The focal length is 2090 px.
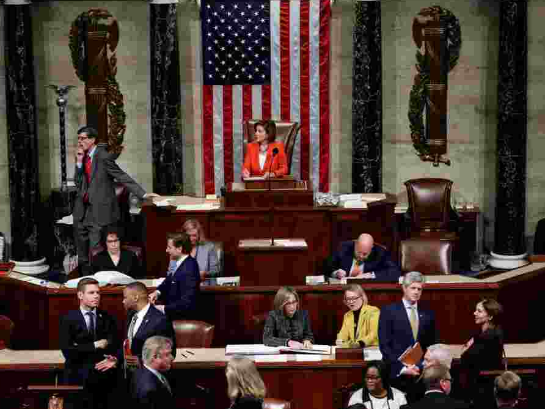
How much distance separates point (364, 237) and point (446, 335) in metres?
1.37

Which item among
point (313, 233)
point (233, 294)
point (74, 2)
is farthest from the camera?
point (74, 2)

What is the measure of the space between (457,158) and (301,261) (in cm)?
894

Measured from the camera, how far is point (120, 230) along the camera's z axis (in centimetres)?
2324

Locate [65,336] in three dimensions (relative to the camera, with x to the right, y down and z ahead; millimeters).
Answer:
(-1599, 1021, 16181)

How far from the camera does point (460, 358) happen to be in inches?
636

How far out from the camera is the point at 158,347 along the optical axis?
14.1 m

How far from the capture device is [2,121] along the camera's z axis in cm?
2822

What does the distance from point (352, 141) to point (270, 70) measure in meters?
1.47

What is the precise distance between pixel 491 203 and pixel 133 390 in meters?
15.3

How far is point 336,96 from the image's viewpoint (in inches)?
1120

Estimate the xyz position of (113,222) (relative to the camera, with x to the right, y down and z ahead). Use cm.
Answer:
(-171, 19, 2260)

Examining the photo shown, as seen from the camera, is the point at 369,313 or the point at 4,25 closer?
the point at 369,313

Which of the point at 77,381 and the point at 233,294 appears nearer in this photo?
the point at 77,381

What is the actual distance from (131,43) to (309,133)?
8.90 feet

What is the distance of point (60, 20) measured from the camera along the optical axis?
2813 centimetres

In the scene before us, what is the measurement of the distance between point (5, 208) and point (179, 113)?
2955 millimetres

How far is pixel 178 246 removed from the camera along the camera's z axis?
18.1m

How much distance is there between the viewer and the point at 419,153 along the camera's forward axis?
2862cm

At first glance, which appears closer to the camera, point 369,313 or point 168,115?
point 369,313

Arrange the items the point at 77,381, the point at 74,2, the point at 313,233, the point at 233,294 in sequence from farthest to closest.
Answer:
the point at 74,2
the point at 313,233
the point at 233,294
the point at 77,381

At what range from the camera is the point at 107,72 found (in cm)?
2827

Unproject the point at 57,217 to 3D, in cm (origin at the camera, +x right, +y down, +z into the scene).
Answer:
(-289, 17, 2819)
